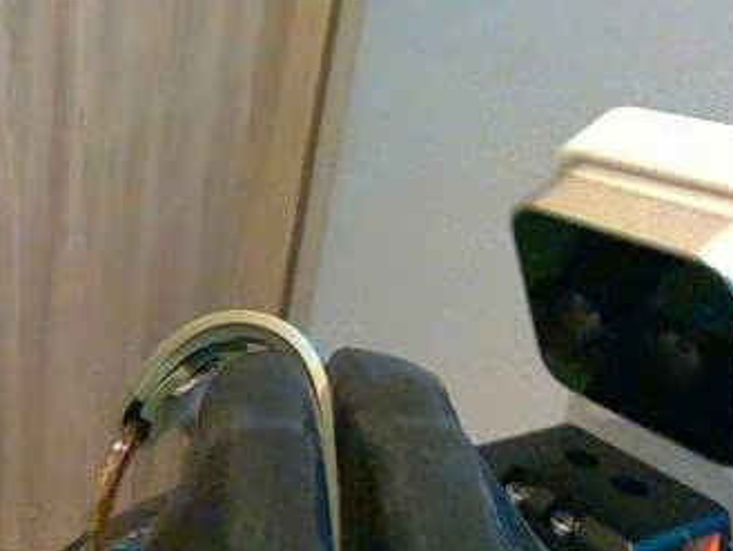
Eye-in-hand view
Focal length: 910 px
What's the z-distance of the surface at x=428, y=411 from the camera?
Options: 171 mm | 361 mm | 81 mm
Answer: 81 mm
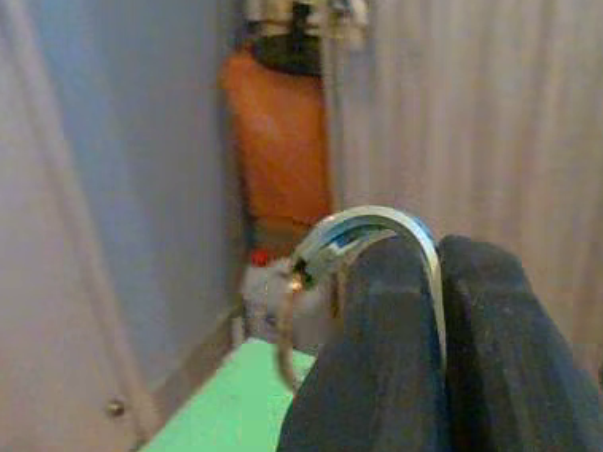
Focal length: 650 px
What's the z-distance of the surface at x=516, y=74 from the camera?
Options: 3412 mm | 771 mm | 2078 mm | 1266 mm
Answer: 771 mm
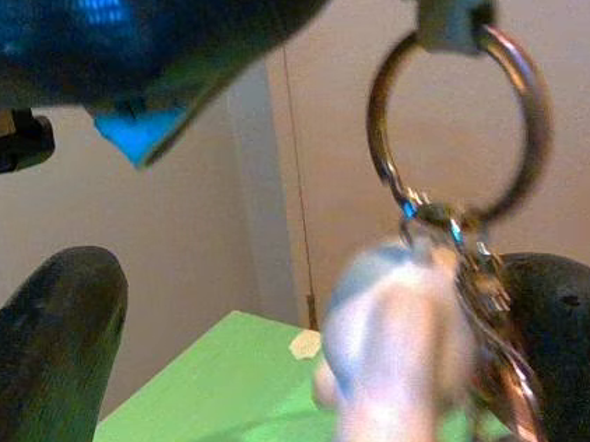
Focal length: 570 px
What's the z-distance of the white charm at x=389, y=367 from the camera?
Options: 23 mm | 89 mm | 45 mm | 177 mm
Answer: 89 mm
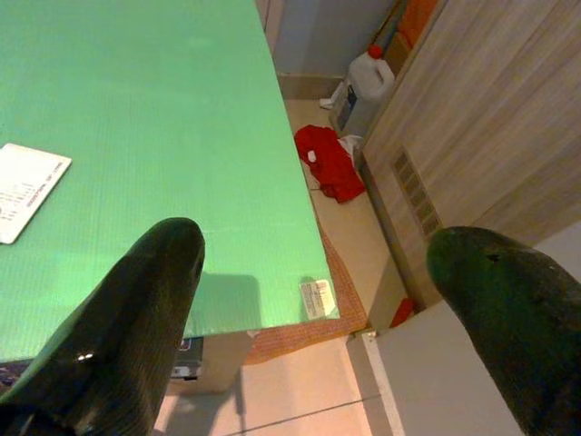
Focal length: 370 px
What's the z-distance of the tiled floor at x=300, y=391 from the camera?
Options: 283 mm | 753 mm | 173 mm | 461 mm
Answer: 753 mm
